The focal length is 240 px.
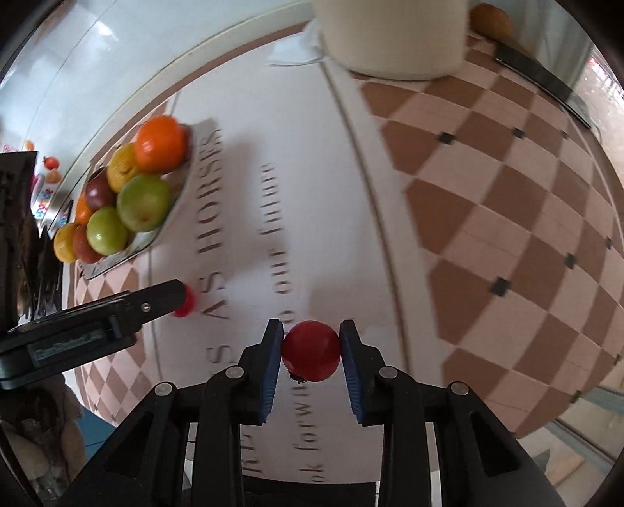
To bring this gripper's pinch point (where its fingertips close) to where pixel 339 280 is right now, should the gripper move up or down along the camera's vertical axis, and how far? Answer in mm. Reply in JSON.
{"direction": "up", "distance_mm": 26}

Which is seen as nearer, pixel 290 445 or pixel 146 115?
pixel 290 445

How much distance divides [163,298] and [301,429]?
131 millimetres

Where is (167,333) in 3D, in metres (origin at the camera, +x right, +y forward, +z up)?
(-0.136, 0.195, -0.066)

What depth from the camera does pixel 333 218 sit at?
166 mm

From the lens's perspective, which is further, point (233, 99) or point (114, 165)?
point (233, 99)

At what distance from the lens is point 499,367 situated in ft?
0.377

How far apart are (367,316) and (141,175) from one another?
22.6cm

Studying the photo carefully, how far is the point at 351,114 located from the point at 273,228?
0.121 meters

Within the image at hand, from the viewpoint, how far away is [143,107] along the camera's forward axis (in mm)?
306

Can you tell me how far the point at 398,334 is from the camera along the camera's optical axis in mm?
141

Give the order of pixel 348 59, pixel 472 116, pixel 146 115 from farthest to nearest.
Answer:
pixel 146 115 → pixel 348 59 → pixel 472 116

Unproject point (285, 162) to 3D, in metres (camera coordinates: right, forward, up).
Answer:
(-0.020, 0.186, 0.085)

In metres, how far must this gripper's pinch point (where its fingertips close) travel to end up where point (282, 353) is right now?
0.023

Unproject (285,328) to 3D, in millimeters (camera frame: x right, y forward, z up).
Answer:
(-17, 163, -44)

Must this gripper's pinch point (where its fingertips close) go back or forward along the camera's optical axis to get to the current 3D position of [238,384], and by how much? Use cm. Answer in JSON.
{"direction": "back", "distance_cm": 6.2}

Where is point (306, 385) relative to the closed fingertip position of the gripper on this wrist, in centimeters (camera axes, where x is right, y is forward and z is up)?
(-0.4, 2.3, -4.7)

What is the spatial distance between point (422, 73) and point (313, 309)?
0.231 metres

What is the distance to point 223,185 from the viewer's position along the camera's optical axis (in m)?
0.201

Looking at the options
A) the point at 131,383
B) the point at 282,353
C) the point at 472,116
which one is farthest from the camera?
the point at 131,383

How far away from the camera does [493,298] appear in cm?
12.5

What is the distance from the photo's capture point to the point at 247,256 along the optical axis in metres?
0.181

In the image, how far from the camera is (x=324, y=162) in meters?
0.176

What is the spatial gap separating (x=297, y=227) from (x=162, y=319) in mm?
159

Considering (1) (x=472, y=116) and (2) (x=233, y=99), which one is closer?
(1) (x=472, y=116)

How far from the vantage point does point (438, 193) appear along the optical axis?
0.147 meters

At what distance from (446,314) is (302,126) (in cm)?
18.8
